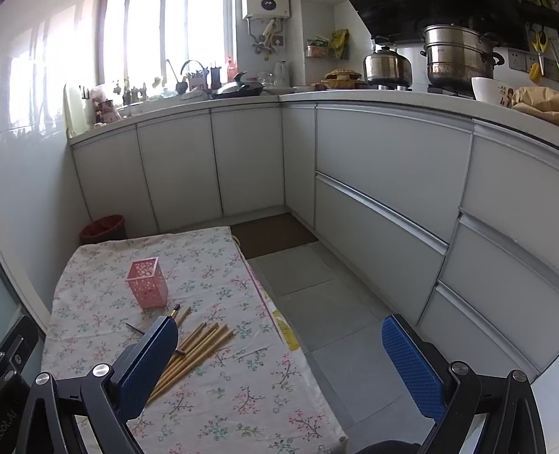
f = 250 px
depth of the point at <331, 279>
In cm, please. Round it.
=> 105
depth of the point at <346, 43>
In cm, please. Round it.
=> 130
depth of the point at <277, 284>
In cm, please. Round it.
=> 105
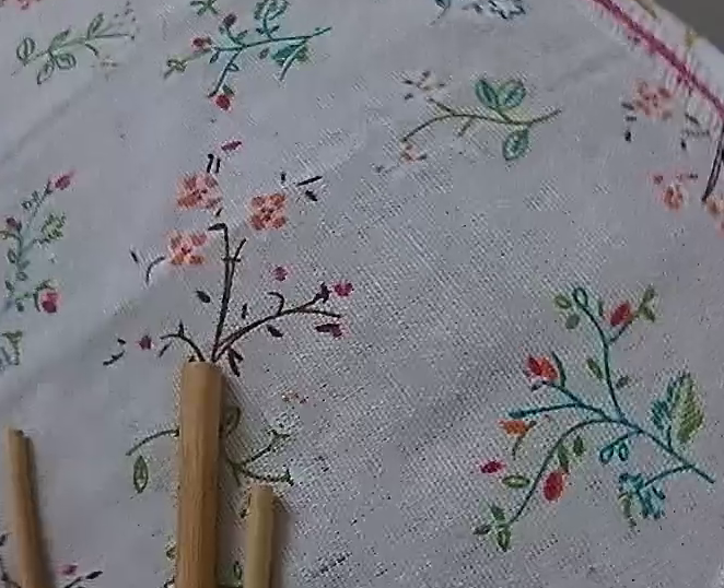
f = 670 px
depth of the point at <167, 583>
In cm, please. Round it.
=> 12
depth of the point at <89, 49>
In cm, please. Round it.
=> 18
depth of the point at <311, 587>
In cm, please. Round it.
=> 12
